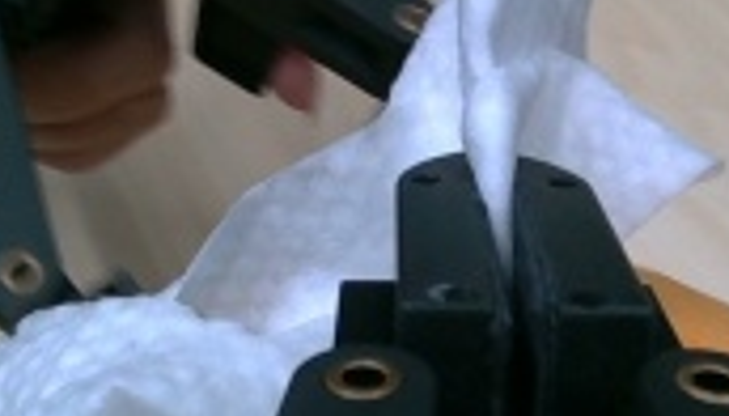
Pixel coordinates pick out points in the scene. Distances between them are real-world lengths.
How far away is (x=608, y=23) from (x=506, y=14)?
0.694ft

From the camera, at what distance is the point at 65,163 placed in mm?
212

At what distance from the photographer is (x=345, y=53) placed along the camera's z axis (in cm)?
18.2

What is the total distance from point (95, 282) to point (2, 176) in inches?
4.63

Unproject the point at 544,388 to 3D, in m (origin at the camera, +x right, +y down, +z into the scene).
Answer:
(0.014, 0.014, 0.072)

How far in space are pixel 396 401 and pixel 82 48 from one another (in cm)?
15.1

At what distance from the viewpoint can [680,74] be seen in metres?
0.293

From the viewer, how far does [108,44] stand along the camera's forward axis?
19.6 cm

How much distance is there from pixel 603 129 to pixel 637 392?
6.1 centimetres

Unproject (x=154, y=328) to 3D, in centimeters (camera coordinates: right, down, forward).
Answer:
(-2.1, 1.2, 9.5)

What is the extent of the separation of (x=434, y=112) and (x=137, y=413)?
2.27 inches

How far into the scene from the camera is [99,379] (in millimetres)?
95

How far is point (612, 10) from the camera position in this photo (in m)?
0.314

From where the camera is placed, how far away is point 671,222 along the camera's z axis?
258mm

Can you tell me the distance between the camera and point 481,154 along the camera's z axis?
10.2 cm

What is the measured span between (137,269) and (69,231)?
0.088 feet

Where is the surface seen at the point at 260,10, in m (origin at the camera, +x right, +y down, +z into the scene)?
(-0.021, -0.040, 0.184)

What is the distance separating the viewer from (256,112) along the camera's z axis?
0.979 ft
